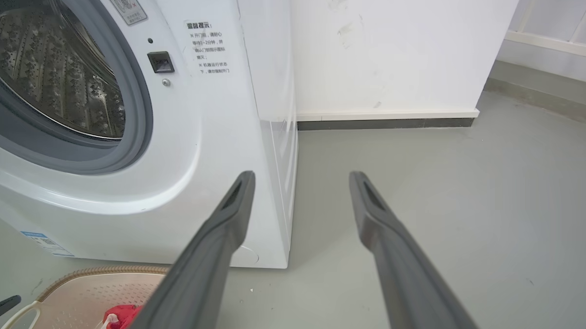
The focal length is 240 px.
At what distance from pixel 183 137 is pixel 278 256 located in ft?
1.009

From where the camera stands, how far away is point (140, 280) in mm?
445

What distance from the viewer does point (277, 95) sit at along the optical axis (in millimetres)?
418

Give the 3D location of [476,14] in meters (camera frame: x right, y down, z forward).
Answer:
(0.542, -0.444, 0.679)

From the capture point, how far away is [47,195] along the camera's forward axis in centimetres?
42.7

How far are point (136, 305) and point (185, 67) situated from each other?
52.3 cm

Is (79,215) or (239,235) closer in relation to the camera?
(239,235)

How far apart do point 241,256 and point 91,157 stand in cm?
32.0

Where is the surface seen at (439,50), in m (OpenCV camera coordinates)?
(0.468, -0.365, 0.751)

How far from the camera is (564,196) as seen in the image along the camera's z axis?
647 millimetres

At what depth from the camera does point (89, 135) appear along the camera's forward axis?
0.447 m

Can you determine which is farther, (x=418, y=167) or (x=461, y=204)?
(x=418, y=167)

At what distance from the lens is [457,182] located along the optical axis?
2.363 ft

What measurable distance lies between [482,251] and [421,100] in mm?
542

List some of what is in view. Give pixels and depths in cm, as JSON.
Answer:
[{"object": "dark skirting", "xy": [387, 123], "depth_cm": 93.2}, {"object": "drum", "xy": [51, 75], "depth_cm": 55.0}, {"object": "basket", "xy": [85, 293], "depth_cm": 45.6}]

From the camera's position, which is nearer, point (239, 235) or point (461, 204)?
point (239, 235)

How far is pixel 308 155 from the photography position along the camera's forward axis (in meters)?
0.876

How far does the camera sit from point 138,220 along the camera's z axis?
0.437 metres
